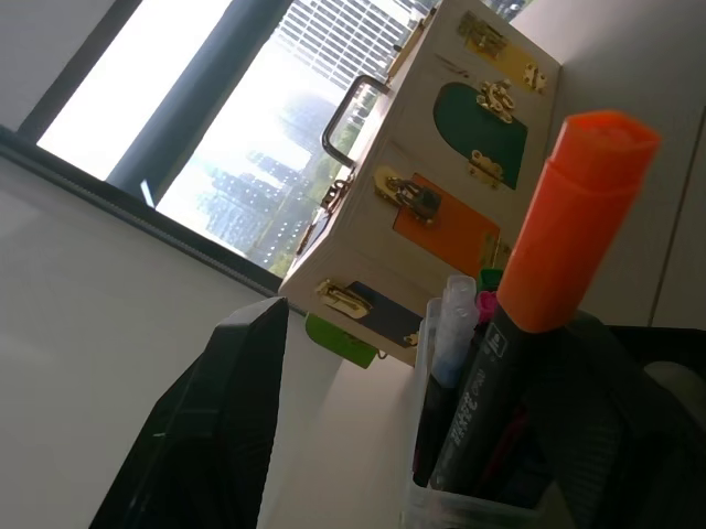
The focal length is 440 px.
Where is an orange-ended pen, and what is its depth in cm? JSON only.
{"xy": [597, 165], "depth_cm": 6.2}
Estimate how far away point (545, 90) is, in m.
0.372
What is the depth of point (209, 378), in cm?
6.9
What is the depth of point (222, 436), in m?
0.064
